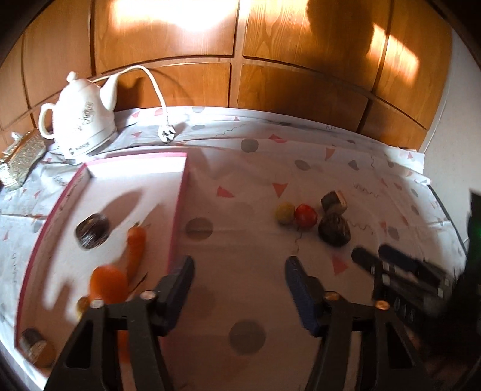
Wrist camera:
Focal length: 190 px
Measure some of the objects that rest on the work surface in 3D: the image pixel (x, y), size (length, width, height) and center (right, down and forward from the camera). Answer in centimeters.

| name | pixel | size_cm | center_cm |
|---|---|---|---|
| red tomato | [306, 217] | [2.8, 2.3, 1.9] | [7.7, 2.6, 21.1] |

